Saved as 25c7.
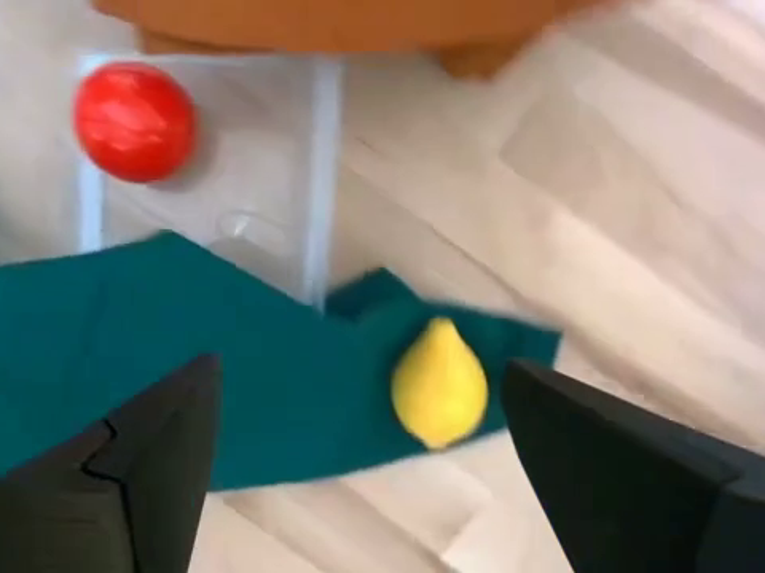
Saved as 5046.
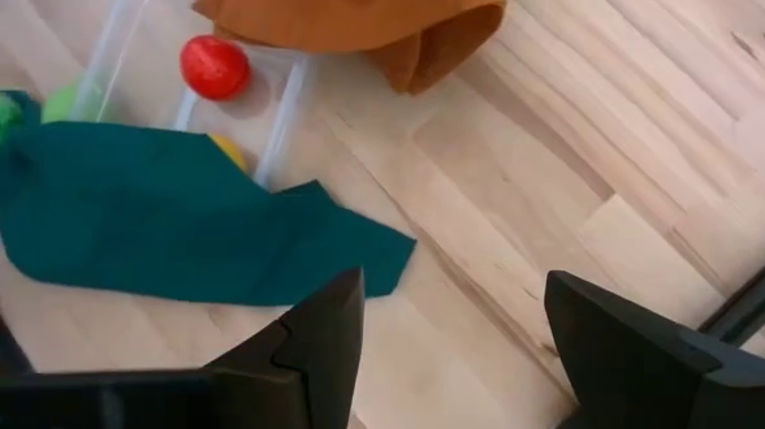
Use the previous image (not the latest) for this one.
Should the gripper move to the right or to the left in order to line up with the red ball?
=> left
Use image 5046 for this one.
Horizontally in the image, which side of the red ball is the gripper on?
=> right
